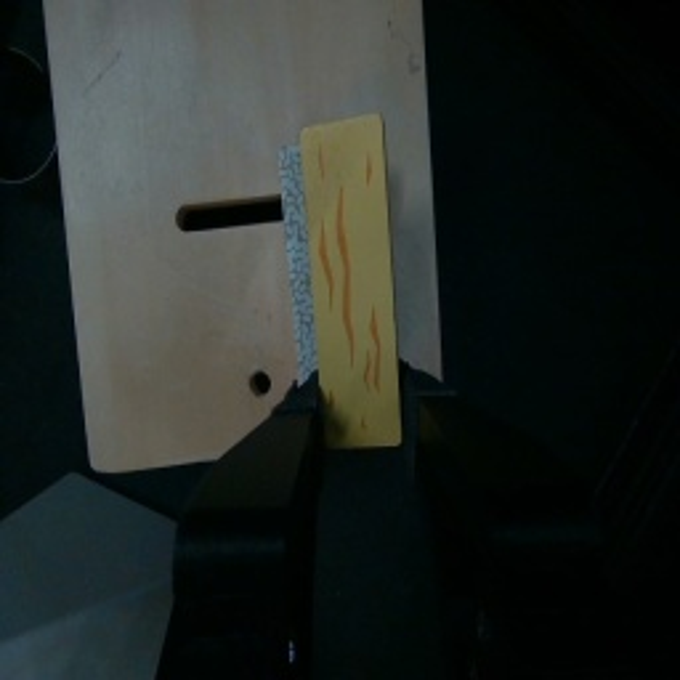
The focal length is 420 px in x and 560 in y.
**Question:** What depth does the camera see the egg block at?
**Answer:** About 11.9 centimetres.

**Question:** How distant is the surface at (389, 513) from the surface at (322, 338)?
**Answer:** About 20.0 centimetres.

**Question:** Please compare the surface at (375, 580) and the surface at (253, 543) and say which is nearer to the camera.
**Answer:** The surface at (253, 543).

